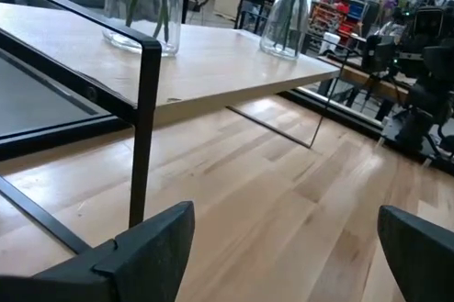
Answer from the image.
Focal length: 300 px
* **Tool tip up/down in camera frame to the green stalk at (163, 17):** up
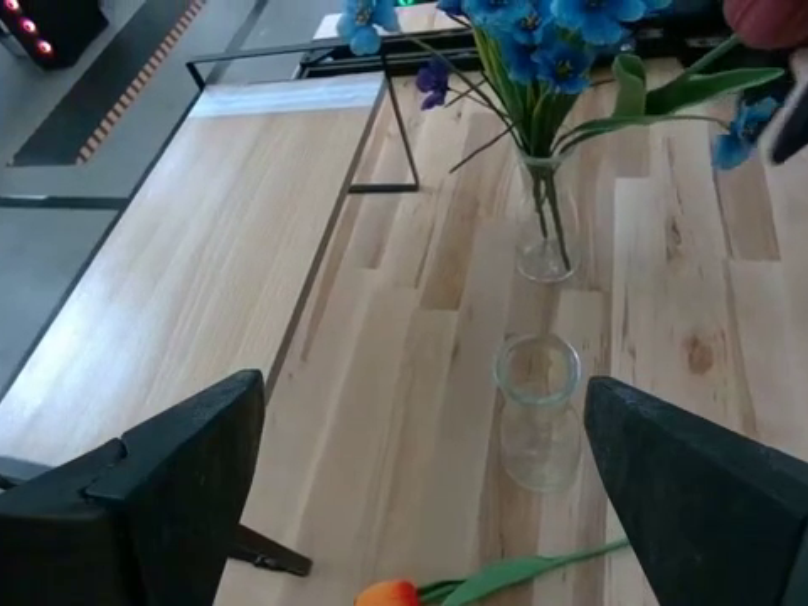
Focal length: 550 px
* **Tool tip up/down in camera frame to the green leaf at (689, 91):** up
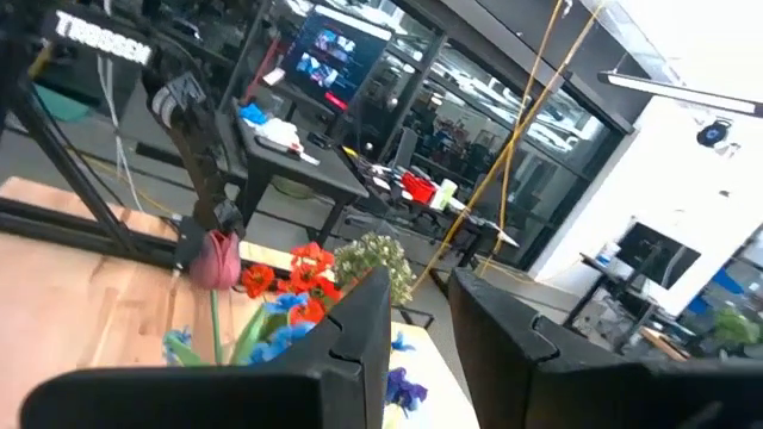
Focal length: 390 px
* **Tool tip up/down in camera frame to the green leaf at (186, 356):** down
